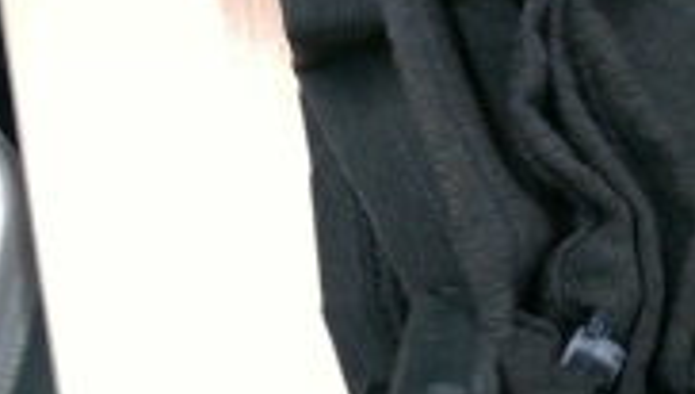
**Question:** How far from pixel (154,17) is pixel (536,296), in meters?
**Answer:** roughly 0.123 meters

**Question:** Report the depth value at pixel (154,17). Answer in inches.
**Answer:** roughly 7.7 inches

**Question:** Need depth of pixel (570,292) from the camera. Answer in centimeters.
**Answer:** roughly 9.7 centimeters

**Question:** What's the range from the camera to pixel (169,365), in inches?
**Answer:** roughly 6.4 inches

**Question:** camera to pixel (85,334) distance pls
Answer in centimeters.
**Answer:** roughly 16.7 centimeters

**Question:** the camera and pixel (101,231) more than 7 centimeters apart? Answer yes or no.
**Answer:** yes

